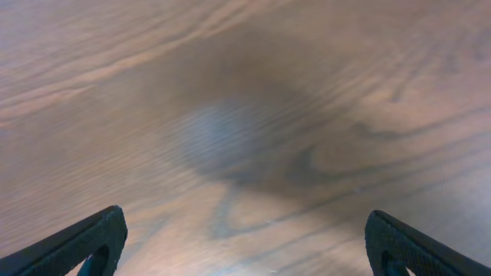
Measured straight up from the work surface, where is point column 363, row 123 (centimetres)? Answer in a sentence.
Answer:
Its height is 0.0 cm.
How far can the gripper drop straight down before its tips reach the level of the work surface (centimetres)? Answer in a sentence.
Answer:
The tips are 14.1 cm up.
